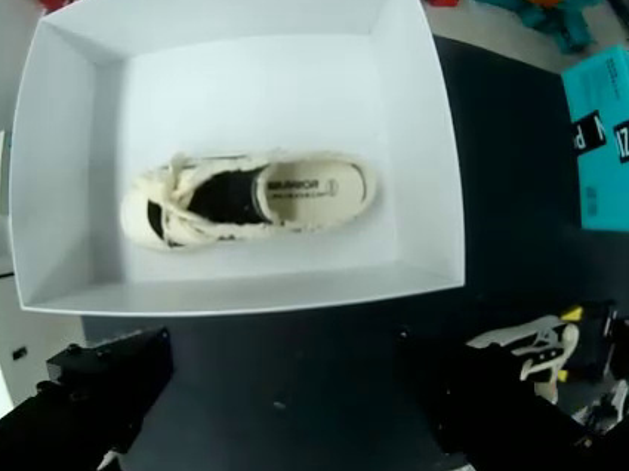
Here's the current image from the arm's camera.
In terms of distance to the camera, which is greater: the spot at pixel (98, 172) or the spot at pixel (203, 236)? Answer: the spot at pixel (98, 172)
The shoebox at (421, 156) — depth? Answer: 27.0 cm
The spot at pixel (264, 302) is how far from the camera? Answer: 22.5 cm
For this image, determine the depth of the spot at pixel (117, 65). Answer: 30.6 cm
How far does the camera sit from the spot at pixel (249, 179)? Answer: 26.1 cm
